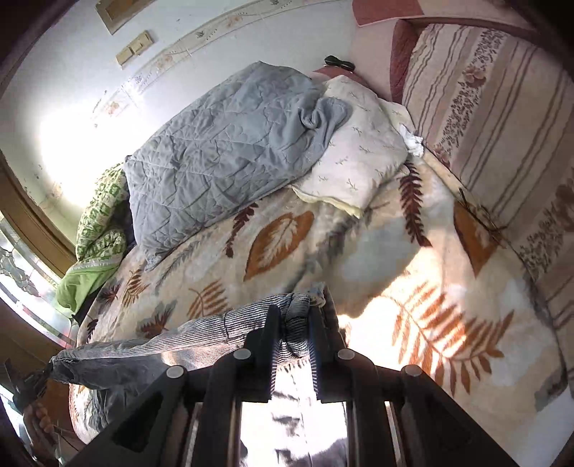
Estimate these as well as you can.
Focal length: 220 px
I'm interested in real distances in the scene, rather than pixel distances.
Prompt: need distance the spot at pixel (209, 277) to the spot at pixel (144, 92)
Response: about 0.812 m

Prompt: Say the depth of the spot at pixel (153, 276).
Response: about 0.533 m

Prompt: Next, the distance between the spot at pixel (396, 133) and the spot at pixel (305, 438).
Response: about 0.545 m

